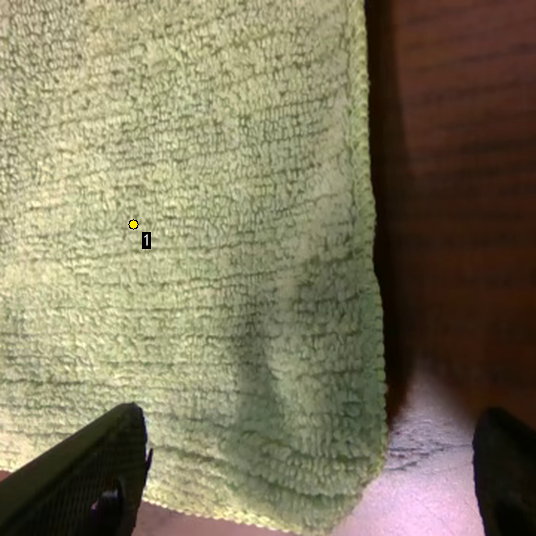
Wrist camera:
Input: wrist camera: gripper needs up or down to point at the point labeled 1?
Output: Up
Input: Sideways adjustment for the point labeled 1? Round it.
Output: 2 inches left
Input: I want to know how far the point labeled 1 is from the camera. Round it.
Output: Around 5 inches
